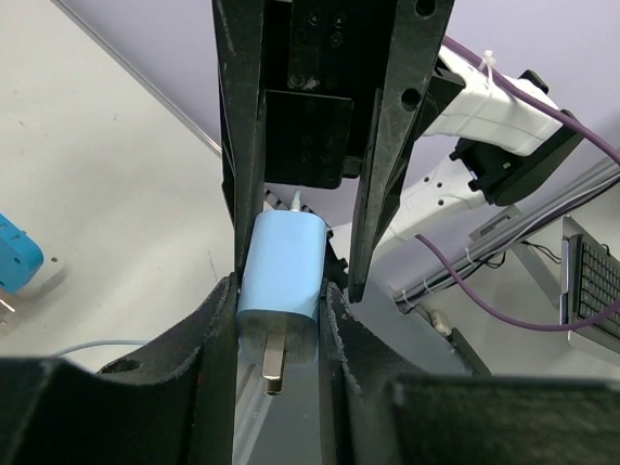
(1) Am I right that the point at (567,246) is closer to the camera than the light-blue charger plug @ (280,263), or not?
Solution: no
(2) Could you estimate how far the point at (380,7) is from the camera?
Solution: 16.6 cm
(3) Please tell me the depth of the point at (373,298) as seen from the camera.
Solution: 86.9 cm
